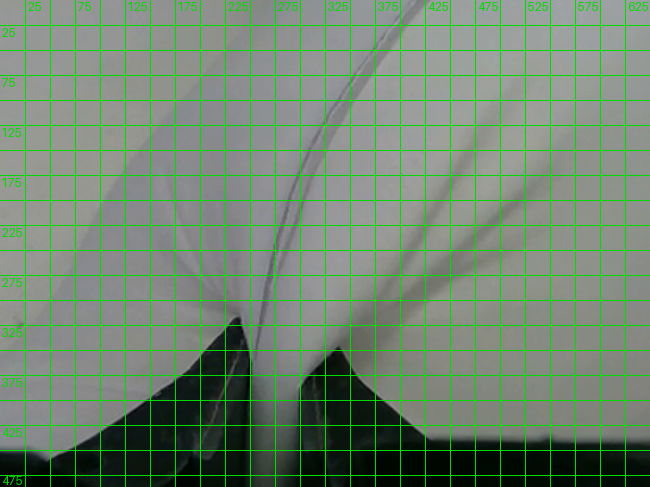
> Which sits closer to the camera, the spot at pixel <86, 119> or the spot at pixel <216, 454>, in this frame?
spot at pixel <216, 454>
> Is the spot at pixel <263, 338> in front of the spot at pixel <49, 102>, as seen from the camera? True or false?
True.
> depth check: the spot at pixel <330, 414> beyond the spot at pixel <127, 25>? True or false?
False.
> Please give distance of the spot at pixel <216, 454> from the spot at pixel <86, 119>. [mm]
415
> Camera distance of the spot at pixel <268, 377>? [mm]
116
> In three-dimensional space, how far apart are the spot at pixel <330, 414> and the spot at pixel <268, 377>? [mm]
27
